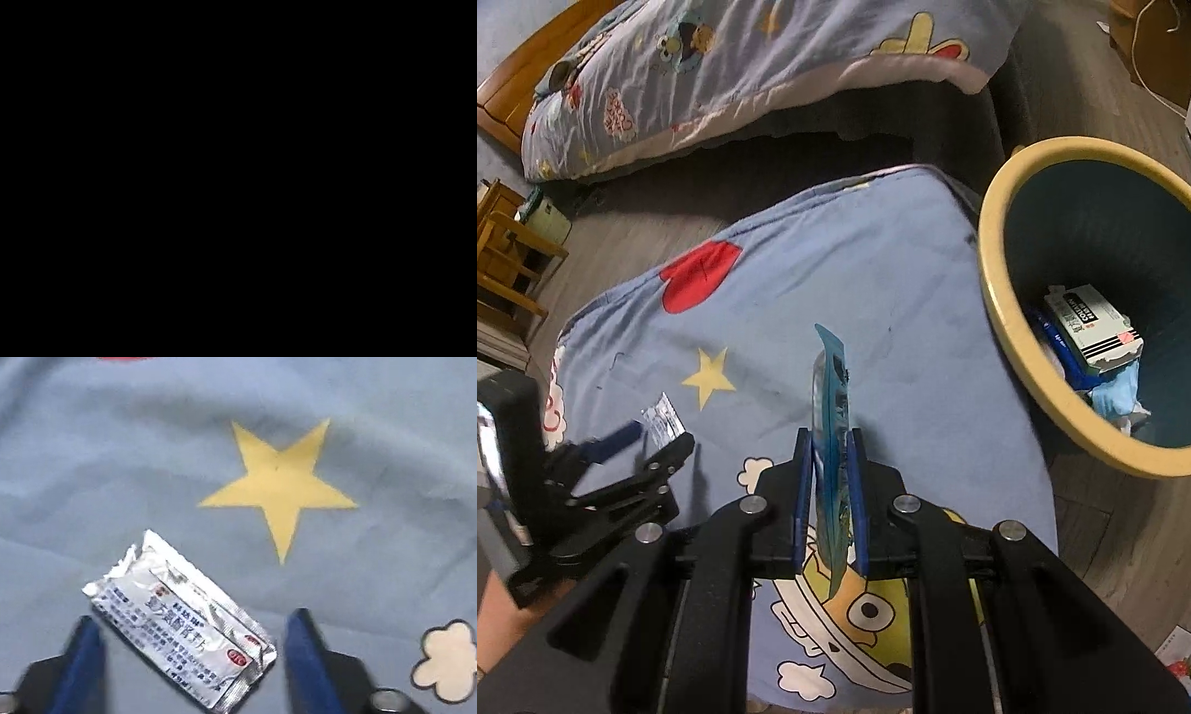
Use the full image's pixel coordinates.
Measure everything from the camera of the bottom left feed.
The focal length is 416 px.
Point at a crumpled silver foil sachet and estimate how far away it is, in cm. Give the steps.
Pixel: (178, 614)
Endpoints: (116, 563), (253, 688)
Size in the image = √((253 − 116)² + (688 − 563)²) = 185 px
Physical size ≈ 5.9 cm
Distance = focal length × physical size ÷ size in the image = 416 × 5.9 ÷ 185 = 13.3 cm
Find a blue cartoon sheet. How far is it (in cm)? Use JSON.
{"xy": [33, 453], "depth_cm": 14.6}
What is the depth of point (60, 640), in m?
0.13
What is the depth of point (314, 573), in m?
0.13
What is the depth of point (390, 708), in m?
0.07
